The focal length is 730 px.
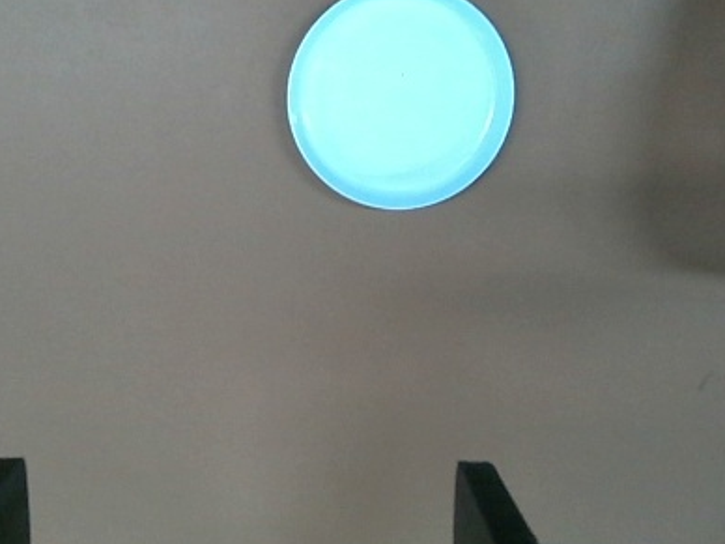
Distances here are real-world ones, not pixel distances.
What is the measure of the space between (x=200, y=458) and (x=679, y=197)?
48.8 centimetres

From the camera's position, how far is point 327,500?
701mm

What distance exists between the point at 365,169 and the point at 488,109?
0.11m

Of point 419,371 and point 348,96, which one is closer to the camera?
point 348,96

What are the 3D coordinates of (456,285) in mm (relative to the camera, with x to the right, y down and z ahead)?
(81, 11, 653)

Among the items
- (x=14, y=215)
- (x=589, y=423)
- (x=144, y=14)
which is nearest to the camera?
(x=144, y=14)

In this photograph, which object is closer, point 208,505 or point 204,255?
point 204,255

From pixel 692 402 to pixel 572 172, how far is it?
0.784 ft

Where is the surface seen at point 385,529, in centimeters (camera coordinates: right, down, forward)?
(2.0, 24.5, 71.1)

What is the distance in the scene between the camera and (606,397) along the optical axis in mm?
684

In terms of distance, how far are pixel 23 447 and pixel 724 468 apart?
655 mm

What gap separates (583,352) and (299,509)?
30.1 centimetres

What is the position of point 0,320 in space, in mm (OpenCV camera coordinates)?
(-336, 46, 644)

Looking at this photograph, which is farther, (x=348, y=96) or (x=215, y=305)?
(x=215, y=305)

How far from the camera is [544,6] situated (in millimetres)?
598

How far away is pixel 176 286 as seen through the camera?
64.3 centimetres

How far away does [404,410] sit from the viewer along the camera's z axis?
2.233 feet

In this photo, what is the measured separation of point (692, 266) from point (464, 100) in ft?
0.81

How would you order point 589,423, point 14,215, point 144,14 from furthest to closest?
point 589,423 > point 14,215 > point 144,14

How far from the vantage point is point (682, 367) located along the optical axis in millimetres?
680

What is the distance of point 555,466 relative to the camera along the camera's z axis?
0.70m

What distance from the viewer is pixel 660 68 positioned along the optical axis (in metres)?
0.61

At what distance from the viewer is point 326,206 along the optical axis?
2.068 ft
